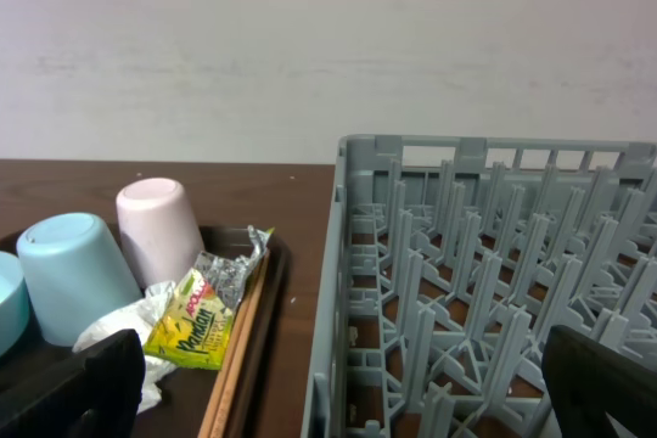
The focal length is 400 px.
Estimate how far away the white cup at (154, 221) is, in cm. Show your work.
Physical size ≈ 9.5 cm
Opposite edges: (142, 180), (173, 280)
Size in the image = √((173 - 142)² + (280 - 180)²) = 105 px
Depth = focal length × physical size / size in the image = 400 × 9.5 / 105 = 36.2 cm
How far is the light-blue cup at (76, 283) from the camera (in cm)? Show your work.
Physical size ≈ 8.2 cm
Opposite edges: (45, 221), (94, 319)
Size in the image = √((94 - 45)² + (319 - 221)²) = 110 px
Depth = focal length × physical size / size in the image = 400 × 8.2 / 110 = 29.8 cm
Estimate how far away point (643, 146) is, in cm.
39.6
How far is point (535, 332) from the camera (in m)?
0.30
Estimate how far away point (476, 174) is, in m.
0.44
